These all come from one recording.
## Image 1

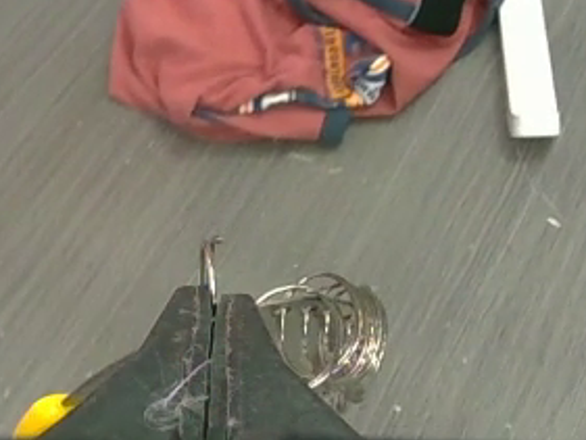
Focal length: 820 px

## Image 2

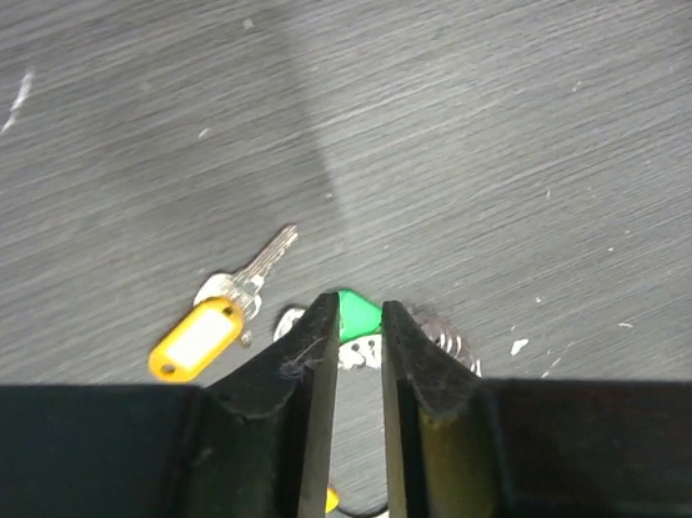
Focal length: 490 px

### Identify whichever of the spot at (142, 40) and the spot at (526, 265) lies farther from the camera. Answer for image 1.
The spot at (142, 40).

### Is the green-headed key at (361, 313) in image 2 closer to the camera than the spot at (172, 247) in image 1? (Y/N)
Y.

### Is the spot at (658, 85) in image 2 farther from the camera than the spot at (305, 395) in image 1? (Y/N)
Y.

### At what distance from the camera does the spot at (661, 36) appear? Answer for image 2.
202 mm.

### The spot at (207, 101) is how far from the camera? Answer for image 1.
555 mm.

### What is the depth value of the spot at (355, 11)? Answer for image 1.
585 mm.

